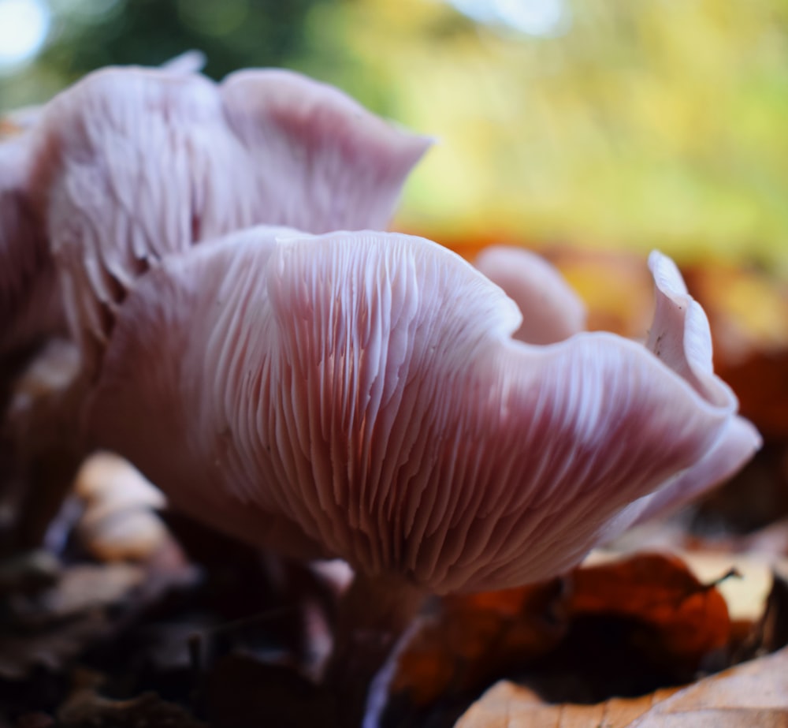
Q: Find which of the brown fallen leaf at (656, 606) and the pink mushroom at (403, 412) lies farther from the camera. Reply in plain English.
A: Probably the brown fallen leaf.
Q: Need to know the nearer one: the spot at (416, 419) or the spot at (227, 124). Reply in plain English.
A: The spot at (416, 419) is nearer.
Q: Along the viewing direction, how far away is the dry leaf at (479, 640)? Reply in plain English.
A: Its depth is about 15.7 cm.
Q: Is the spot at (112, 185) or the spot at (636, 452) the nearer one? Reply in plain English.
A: Closer: the spot at (636, 452)
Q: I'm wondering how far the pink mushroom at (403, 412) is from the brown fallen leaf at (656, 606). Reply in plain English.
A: Somewhere around 5.9 cm.
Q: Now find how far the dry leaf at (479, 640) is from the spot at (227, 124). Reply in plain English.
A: Best guess: 8.4 cm.
